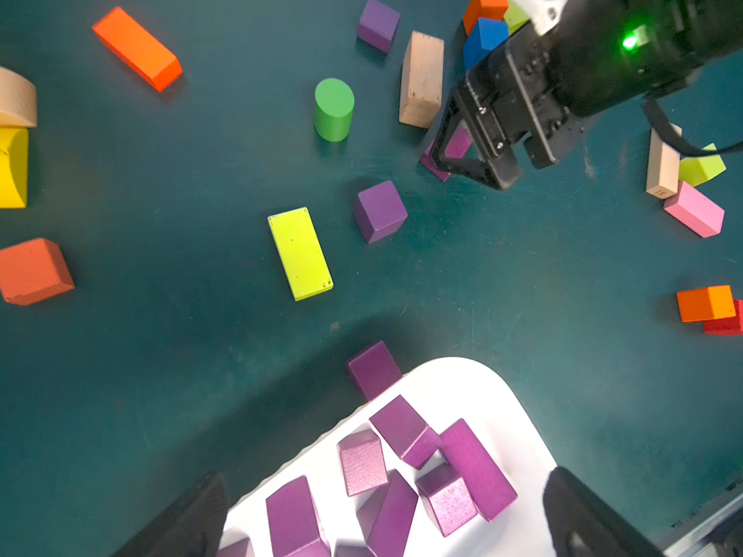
Prompt: how wide is the green cylinder, more than 5 centimeters?
A) No B) Yes
Response: A

Prompt: what depth is the green cylinder at
A) 23.8 centimeters B) 9.1 centimeters C) 38.4 centimeters D) 14.7 centimeters
Response: A

Prompt: Depth reading at the white tray?
A) 23.0 centimeters B) 50.4 centimeters
Response: A

